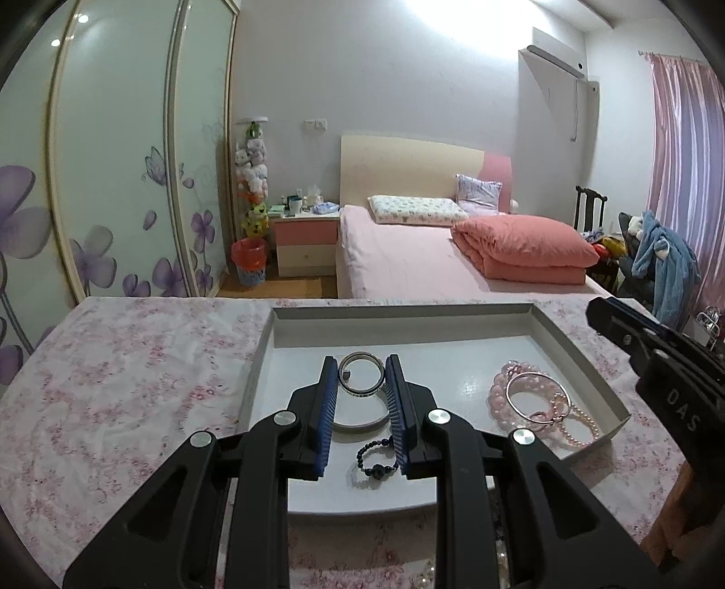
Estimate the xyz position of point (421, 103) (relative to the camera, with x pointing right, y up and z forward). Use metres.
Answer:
(0.464, 1.487, 1.778)

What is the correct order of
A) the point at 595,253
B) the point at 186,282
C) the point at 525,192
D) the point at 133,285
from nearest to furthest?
the point at 133,285, the point at 595,253, the point at 186,282, the point at 525,192

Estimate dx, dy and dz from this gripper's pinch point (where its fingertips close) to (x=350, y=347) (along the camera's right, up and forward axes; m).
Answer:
(-0.012, -0.020, 0.153)

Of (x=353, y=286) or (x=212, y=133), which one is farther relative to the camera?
(x=212, y=133)

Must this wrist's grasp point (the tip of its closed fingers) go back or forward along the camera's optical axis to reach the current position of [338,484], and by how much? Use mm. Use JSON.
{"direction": "forward", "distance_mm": 26}

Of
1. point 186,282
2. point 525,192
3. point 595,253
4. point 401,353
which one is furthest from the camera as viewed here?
point 525,192

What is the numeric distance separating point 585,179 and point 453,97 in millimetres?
1742

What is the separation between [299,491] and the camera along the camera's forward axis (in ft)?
0.487

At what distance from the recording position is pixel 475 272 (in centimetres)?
121.0

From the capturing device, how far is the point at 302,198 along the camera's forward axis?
197.7cm

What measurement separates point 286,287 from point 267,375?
67.42 inches

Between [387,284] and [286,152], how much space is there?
4.800 feet

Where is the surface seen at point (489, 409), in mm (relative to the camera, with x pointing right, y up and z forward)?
(114, -102, 215)

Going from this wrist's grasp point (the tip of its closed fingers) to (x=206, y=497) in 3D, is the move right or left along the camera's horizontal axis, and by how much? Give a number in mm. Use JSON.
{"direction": "left", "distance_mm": 38}

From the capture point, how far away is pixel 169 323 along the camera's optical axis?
29.5cm

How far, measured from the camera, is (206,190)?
153.0cm

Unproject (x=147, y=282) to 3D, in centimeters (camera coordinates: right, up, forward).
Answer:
(-95.9, 5.4, 97.9)

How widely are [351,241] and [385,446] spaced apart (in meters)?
1.341

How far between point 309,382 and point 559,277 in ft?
4.459

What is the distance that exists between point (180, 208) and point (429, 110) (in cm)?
189.1

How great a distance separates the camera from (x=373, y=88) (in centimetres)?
169.6

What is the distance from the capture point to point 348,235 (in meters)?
1.564

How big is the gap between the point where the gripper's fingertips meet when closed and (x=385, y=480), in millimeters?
99

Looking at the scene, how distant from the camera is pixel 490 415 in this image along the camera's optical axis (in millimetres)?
208

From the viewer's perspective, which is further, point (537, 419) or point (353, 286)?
point (353, 286)

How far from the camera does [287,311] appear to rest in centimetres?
28.6

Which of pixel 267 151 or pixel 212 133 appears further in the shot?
pixel 267 151
